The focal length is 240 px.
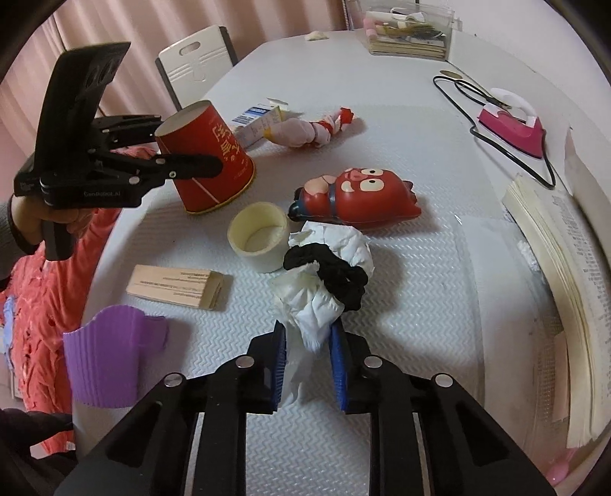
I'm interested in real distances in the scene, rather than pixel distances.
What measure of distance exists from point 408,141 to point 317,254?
169 millimetres

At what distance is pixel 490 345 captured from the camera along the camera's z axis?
99mm

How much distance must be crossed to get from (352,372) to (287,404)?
0.064m

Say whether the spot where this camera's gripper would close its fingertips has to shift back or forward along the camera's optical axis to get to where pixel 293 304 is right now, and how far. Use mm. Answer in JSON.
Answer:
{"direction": "back", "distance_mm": 29}

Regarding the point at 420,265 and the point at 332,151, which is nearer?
the point at 420,265

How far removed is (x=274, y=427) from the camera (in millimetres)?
108

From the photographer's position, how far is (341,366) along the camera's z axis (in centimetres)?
7.7

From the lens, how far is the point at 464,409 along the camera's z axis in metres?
0.048

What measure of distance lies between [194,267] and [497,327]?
0.216 meters

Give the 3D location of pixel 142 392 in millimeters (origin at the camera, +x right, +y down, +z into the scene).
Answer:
(-124, 103, 127)

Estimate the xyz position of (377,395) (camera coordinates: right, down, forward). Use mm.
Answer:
(22, 42, 61)

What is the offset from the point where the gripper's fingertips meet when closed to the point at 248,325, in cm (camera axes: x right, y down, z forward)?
(-3.6, 0.5, 1.1)

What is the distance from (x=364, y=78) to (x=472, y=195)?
281 mm

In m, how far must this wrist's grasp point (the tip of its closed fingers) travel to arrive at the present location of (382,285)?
0.051

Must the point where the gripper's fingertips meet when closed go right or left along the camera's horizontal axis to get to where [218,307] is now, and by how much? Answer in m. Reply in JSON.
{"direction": "left", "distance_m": 0.059}

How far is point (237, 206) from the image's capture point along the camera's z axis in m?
0.190

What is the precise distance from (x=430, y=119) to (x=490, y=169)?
0.095 meters

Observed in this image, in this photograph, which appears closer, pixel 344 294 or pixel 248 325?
pixel 344 294

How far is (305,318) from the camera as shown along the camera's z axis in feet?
0.325

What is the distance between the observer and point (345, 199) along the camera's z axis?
0.130m

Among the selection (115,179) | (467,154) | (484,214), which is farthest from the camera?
(467,154)

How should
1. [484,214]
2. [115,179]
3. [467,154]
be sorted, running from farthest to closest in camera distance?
[467,154] → [484,214] → [115,179]

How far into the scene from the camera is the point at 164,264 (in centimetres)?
17.9

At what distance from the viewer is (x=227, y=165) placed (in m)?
0.166

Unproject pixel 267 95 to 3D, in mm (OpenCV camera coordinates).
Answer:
(-58, -258, 305)

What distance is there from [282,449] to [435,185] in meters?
0.213

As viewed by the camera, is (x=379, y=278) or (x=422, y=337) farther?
(x=379, y=278)
